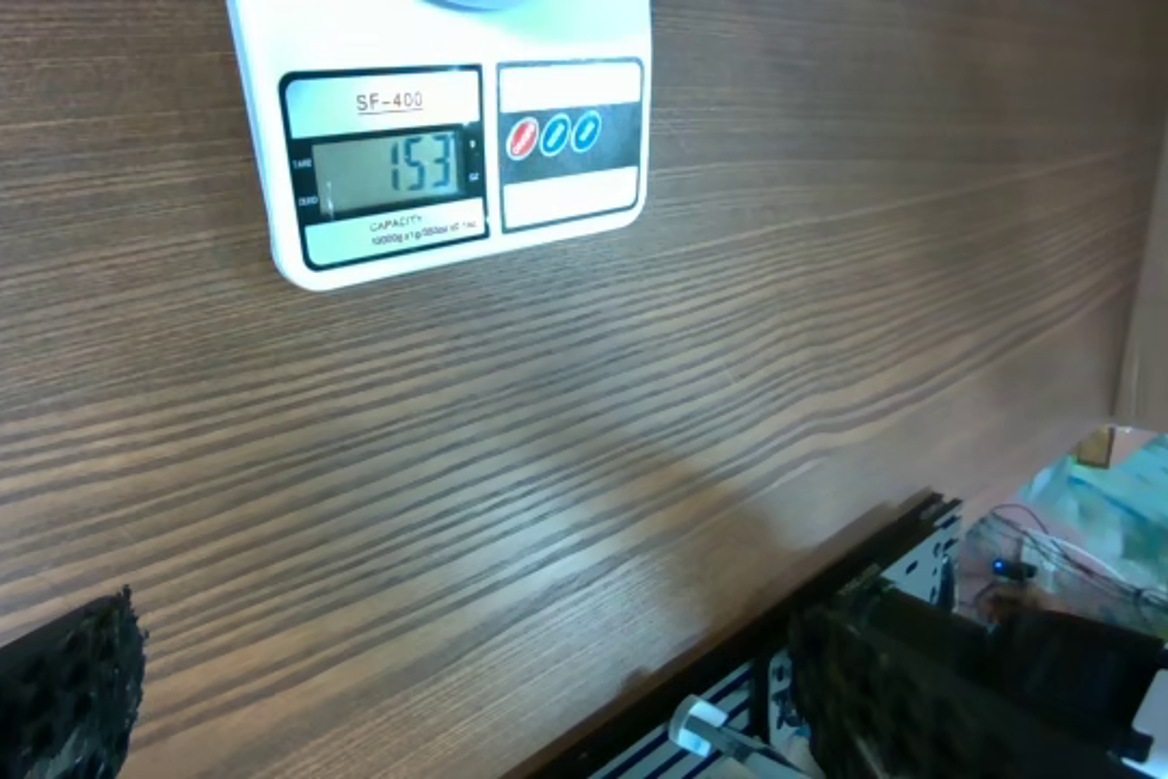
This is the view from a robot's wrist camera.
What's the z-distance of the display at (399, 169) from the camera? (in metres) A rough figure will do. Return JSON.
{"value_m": 0.21}

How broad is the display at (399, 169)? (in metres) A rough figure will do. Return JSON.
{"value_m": 0.02}

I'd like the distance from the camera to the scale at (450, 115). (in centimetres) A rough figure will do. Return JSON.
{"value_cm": 22}

